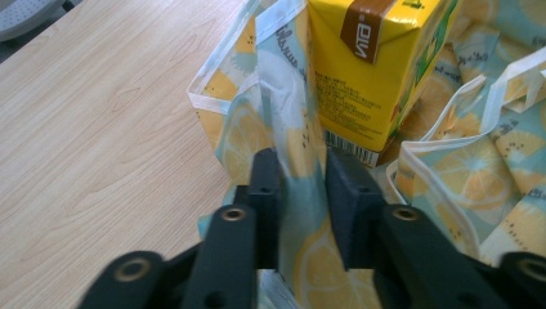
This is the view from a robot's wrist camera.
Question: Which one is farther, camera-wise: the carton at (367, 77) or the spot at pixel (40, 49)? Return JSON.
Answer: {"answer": "spot at pixel (40, 49)"}

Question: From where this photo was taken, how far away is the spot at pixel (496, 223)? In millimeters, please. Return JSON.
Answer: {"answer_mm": 144}

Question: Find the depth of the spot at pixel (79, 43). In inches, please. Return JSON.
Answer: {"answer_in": 11.9}

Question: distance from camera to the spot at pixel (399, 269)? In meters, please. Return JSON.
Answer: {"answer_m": 0.056}

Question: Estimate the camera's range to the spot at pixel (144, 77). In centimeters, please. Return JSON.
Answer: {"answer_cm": 25.5}

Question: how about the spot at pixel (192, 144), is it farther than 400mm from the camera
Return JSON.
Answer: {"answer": false}

